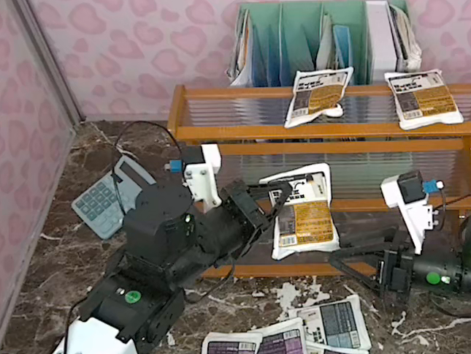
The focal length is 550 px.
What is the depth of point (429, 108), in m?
0.814
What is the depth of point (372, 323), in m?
0.927
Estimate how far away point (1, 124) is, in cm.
100.8
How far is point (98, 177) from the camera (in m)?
1.125
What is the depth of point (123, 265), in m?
0.591
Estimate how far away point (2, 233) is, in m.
1.011
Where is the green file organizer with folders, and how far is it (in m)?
(280, 39), 1.086 m
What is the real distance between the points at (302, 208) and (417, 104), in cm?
24.9
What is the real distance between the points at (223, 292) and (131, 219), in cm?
46.2
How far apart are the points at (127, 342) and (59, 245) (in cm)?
59.9
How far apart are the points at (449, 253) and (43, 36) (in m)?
0.900
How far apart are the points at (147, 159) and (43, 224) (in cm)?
23.7
